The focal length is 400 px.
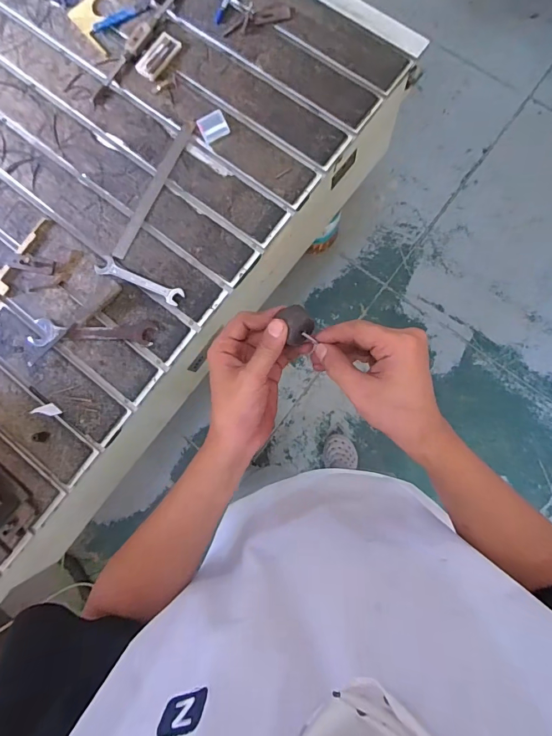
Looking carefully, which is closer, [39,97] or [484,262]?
[39,97]

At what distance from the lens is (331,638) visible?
0.265 metres

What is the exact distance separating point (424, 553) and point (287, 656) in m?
0.148

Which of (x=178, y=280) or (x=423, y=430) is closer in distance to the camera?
(x=423, y=430)

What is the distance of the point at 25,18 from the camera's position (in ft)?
2.999

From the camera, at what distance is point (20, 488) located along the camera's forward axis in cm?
77.4

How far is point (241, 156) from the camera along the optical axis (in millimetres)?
825

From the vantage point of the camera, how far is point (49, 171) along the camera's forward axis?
0.862 metres

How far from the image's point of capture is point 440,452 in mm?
337

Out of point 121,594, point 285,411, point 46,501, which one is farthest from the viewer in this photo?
point 285,411

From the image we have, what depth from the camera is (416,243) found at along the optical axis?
1539 millimetres

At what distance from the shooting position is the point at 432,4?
5.674 ft

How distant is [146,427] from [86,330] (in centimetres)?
37.3

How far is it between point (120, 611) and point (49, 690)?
0.072 meters

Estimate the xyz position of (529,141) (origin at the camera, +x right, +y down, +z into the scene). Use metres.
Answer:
(0.966, -0.863, 1.534)

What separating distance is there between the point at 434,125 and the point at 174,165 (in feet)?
3.925

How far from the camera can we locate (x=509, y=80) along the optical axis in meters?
1.590

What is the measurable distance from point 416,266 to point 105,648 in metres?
1.493

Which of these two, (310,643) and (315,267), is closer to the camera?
(310,643)

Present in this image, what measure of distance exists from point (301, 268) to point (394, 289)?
14.31 inches

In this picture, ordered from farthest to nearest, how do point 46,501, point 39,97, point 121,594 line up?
point 39,97, point 46,501, point 121,594

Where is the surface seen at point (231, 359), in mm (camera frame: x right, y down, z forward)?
(-41, -8, 368)

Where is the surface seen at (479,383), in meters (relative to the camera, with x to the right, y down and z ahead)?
(0.736, 0.057, 1.457)
